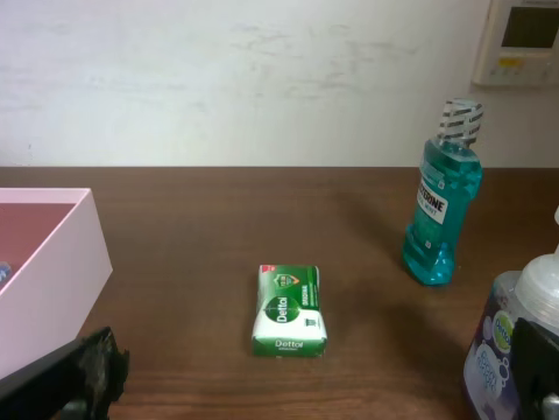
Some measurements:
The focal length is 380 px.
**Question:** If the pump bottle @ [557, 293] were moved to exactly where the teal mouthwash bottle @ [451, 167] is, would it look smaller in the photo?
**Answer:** Yes.

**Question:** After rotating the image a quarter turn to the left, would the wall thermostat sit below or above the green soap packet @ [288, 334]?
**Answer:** Above.

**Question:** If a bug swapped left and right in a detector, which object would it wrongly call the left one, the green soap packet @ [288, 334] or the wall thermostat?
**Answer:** The wall thermostat.

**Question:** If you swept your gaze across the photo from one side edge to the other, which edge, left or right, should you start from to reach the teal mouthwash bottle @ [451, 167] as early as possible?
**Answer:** Right.

